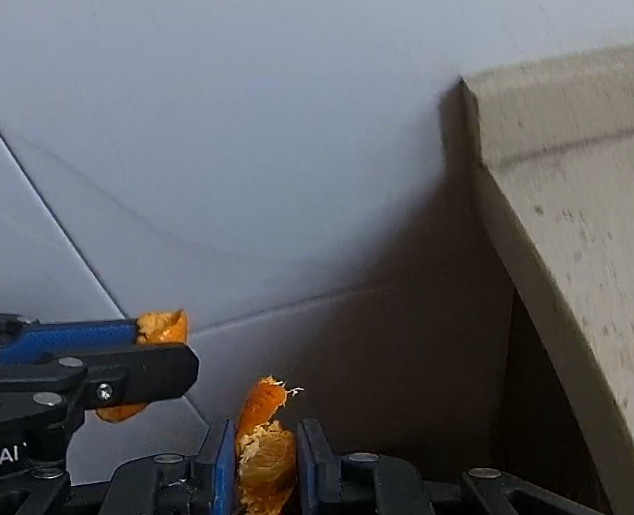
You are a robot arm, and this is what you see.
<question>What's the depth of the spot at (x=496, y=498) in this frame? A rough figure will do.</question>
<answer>8 cm</answer>
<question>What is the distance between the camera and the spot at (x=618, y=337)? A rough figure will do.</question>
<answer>17 cm</answer>
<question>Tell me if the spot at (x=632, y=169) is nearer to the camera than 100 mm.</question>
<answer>nope</answer>
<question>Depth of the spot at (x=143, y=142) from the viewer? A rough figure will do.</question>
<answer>23 cm</answer>
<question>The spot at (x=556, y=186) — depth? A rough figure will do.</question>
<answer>22 cm</answer>
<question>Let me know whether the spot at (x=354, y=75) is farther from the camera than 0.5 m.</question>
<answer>nope</answer>
